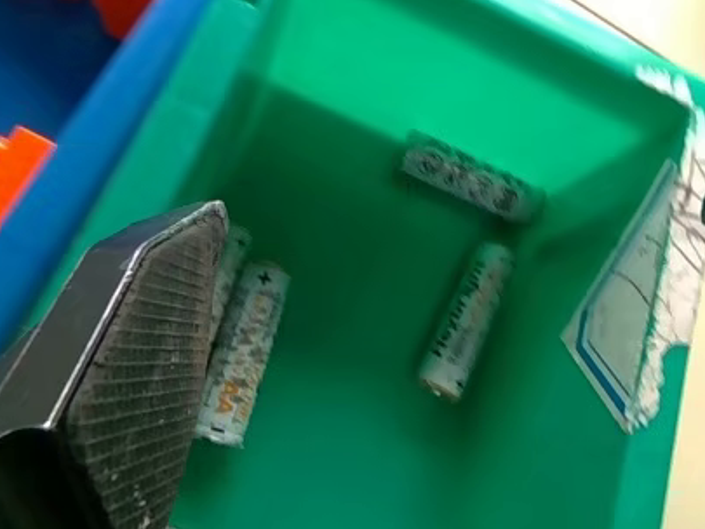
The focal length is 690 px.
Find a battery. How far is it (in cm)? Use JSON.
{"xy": [463, 328], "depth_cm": 20.4}
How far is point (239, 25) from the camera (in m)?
0.135
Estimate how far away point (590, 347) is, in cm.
16.2
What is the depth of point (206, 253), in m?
0.092
